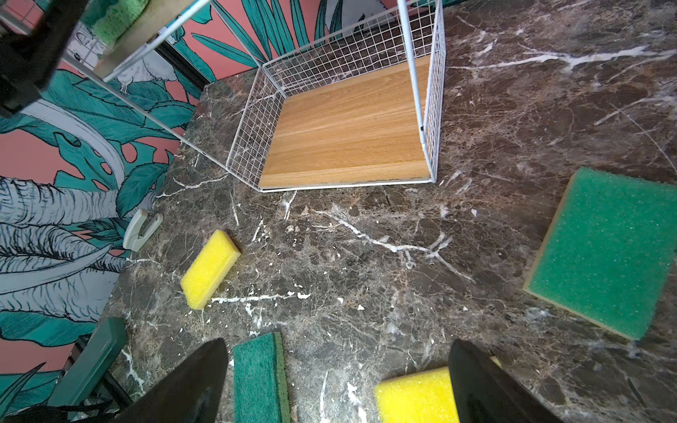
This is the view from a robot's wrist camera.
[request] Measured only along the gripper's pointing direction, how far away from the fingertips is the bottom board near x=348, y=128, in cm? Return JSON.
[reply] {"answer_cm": 33.0}
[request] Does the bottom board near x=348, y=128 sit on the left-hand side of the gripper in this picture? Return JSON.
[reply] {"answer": false}
